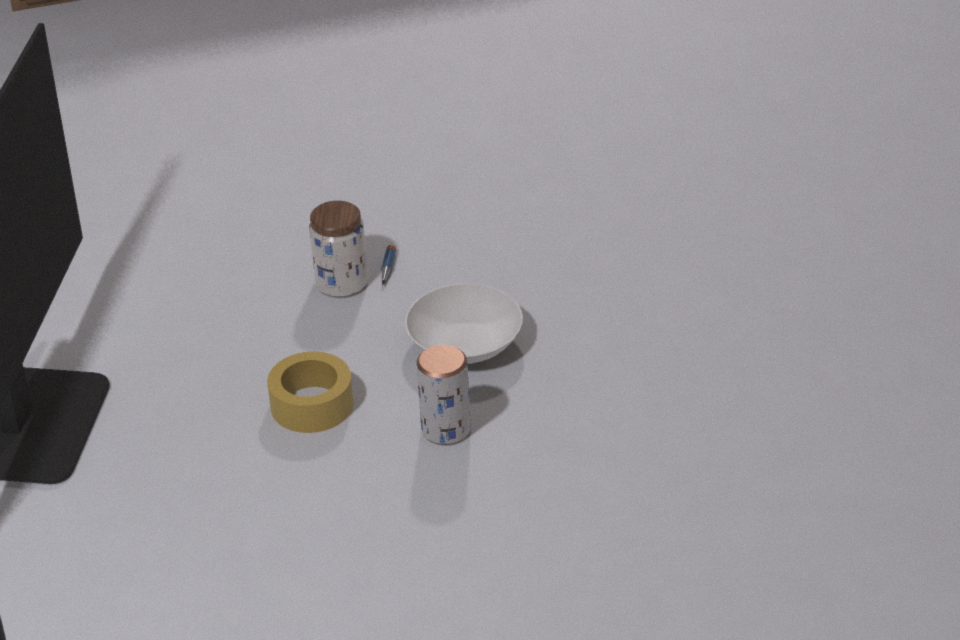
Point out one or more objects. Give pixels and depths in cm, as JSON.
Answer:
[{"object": "jar", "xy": [338, 248], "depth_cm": 324.2}]

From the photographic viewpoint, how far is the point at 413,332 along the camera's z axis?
10.462ft

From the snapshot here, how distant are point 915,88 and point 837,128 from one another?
17.2 cm

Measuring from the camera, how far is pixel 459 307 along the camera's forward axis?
3246 mm

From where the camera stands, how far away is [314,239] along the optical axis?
10.661 feet

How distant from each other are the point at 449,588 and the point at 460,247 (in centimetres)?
69.6

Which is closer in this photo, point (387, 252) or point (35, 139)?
point (35, 139)

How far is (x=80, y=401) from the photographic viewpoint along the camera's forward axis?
3.130 metres

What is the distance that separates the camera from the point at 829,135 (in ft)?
11.720

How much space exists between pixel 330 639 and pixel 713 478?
21.60 inches

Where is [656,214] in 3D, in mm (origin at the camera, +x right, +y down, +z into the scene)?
(262, -156, 3429)

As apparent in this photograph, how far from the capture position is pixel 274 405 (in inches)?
121.19

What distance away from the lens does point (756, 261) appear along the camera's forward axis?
333.1cm

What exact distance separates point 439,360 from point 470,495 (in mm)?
179

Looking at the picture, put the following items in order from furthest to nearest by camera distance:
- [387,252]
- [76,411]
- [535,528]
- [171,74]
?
[171,74], [387,252], [76,411], [535,528]

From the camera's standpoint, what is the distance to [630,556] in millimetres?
2872

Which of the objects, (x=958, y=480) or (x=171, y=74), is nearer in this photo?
(x=958, y=480)

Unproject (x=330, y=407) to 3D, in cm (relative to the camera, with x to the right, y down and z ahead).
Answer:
(-19.8, 11.6, 306.0)
